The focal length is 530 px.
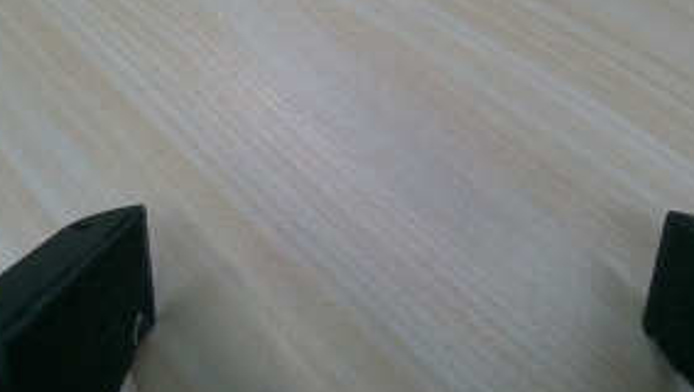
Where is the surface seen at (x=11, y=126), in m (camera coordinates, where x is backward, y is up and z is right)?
(-0.118, 0.016, -0.076)

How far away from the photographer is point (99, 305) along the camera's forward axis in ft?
0.23

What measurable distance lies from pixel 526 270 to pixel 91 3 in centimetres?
12.3

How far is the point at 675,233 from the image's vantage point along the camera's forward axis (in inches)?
3.22

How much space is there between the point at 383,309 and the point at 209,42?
3.02 inches

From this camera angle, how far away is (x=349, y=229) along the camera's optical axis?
10.7cm

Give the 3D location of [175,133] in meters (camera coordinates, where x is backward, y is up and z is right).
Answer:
(-0.117, 0.014, -0.038)

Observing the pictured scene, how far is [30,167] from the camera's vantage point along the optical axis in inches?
4.48

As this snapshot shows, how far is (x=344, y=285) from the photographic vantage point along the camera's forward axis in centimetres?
10.2

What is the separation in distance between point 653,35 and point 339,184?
8.7 cm

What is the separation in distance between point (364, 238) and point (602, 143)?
2.23 inches

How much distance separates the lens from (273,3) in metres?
0.13

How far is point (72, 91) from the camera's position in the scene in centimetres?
12.2

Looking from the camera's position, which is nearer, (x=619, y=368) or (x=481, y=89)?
(x=619, y=368)

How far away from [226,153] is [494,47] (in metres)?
0.07

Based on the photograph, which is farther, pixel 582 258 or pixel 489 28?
pixel 489 28

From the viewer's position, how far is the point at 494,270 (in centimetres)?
10.3

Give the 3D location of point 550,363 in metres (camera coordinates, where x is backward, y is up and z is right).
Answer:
(-0.096, -0.030, 0.036)

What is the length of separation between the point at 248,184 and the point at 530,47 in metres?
0.07

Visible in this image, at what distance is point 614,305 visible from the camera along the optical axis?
100 millimetres

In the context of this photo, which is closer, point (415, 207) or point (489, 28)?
point (415, 207)
